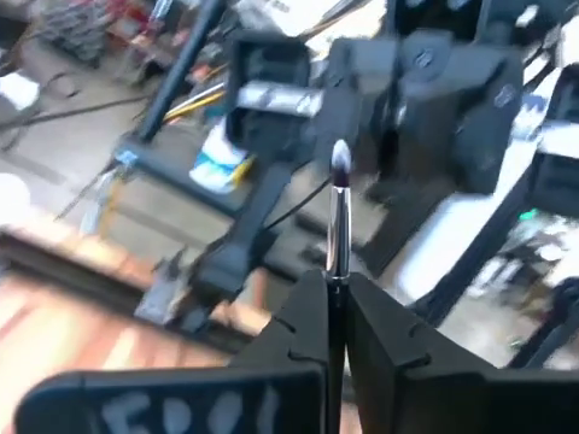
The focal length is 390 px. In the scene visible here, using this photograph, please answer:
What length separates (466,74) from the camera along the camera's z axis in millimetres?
145

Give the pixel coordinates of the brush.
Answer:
[337, 229]

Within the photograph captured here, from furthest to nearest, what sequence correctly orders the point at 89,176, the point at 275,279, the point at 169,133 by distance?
1. the point at 89,176
2. the point at 169,133
3. the point at 275,279

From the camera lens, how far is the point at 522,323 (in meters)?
5.299

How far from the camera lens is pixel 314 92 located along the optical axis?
191mm

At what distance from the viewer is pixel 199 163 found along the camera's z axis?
913 millimetres

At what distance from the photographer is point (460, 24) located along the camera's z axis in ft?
0.582

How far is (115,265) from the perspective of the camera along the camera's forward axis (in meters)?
0.696

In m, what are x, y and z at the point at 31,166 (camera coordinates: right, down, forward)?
(-1.748, -0.340, 2.700)

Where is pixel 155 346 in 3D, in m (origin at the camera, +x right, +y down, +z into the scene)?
(-0.202, 0.196, 0.593)

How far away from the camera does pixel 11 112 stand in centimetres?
276.1

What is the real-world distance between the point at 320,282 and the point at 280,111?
12.3 centimetres

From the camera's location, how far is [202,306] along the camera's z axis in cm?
63.0

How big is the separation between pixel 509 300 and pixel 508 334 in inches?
29.33

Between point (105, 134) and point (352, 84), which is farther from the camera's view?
point (105, 134)

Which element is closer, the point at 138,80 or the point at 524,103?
the point at 524,103

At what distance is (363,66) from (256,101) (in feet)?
0.202

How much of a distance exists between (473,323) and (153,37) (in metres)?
5.458
